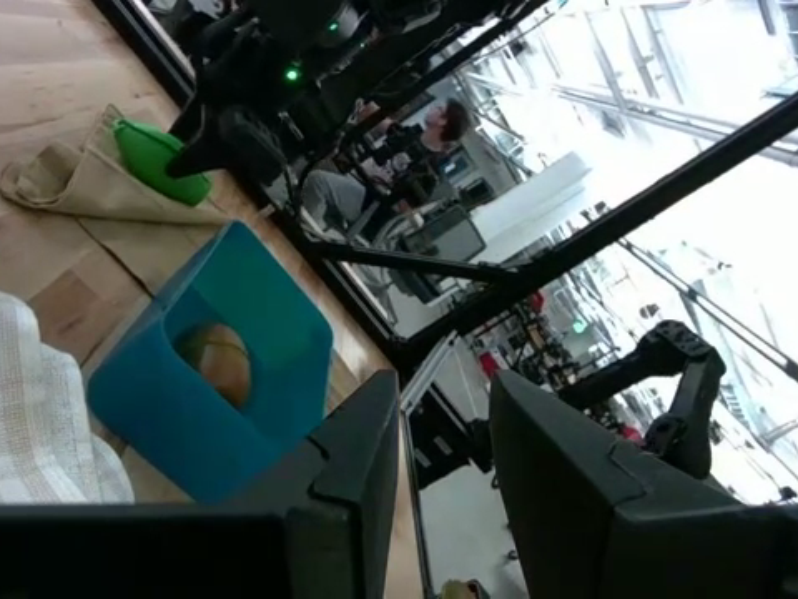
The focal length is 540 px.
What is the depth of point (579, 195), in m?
4.107
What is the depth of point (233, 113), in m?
0.405
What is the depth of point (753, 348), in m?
3.757
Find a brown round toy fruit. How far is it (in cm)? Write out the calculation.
Pixel: (213, 351)
Endpoints: (194, 328), (250, 387)
Size in the image = sqrt((250 - 194)^2 + (387 - 328)^2) = 81 px
True size ≈ 5.2 cm
Distance = focal length * true size / size in the image = 540 * 5.2 / 81 = 34.7 cm
